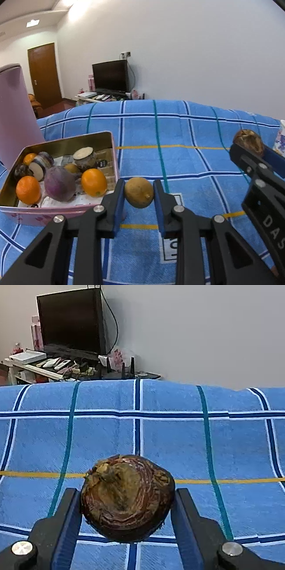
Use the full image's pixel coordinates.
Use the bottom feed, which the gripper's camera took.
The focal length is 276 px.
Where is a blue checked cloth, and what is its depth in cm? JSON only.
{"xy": [256, 475], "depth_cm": 27.1}
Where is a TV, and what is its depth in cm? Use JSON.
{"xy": [72, 323], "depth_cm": 185.0}
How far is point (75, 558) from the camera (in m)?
0.195
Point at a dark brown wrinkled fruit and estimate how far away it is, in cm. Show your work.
Location: (128, 504)
Edges: (87, 474), (164, 520)
Size in pixels = √((164 - 87)² + (520 - 474)²) = 90 px
Actual size ≈ 3.7 cm
Depth = focal length · actual size / size in pixels = 276 · 3.7 / 90 = 11.3 cm
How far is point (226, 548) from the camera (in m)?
0.075
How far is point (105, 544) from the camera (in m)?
0.207
